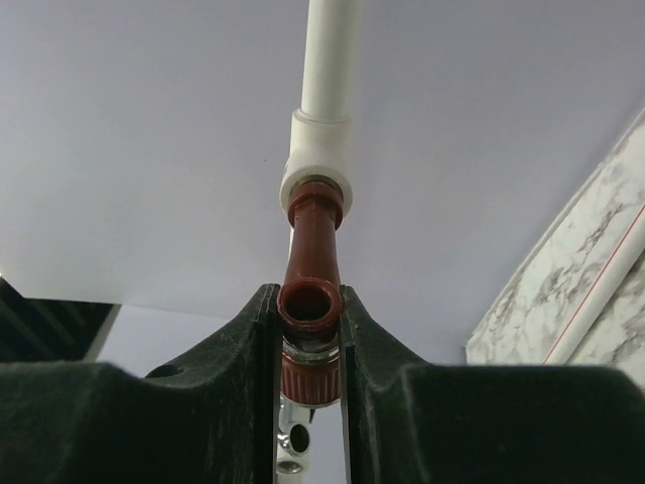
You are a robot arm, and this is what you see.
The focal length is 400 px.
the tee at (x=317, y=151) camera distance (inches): 8.0
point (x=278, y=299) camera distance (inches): 5.1
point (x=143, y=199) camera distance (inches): 28.4
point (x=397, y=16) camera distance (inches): 18.0
